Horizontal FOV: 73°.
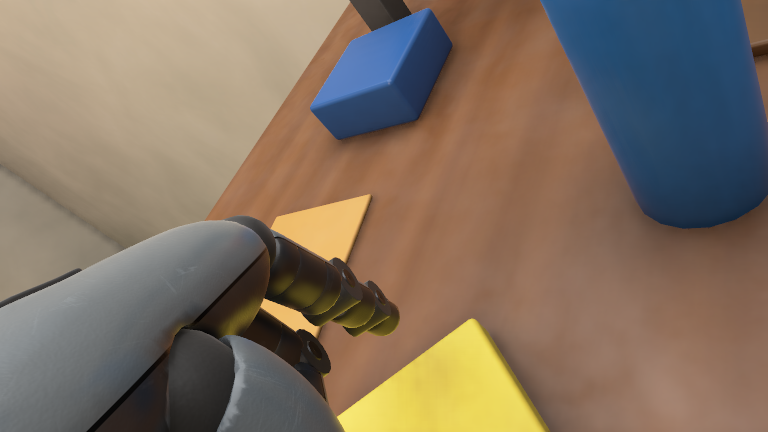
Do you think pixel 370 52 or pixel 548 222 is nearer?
pixel 548 222

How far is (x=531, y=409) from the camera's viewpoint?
184 mm

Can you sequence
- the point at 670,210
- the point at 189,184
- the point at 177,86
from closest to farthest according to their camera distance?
the point at 670,210 → the point at 177,86 → the point at 189,184

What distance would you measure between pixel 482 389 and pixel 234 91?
1234mm

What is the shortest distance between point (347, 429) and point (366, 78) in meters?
0.25

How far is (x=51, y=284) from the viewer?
0.295 feet

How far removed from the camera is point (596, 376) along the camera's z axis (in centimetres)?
19.1

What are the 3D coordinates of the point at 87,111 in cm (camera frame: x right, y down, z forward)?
(-96.5, -34.0, 168.9)

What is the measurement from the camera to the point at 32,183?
8.344ft

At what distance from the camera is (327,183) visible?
16.02 inches

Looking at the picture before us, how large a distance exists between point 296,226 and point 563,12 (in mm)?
267

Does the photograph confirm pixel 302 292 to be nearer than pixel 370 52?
Yes

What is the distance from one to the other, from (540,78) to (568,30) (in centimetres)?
17.4

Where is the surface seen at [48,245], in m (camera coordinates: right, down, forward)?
(-1.682, 0.148, 2.603)

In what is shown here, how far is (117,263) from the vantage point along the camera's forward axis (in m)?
0.09

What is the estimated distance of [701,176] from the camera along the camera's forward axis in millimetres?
184

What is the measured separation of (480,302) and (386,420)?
0.07m

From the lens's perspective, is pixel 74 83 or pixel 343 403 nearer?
pixel 343 403

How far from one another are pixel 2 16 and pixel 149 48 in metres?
0.49

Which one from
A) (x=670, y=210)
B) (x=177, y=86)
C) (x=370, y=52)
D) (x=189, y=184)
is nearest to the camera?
(x=670, y=210)

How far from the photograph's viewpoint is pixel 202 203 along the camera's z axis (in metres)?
1.96

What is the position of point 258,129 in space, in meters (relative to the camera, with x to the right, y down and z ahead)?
(-0.338, -0.233, 1.399)

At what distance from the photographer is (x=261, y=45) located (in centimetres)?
112.4
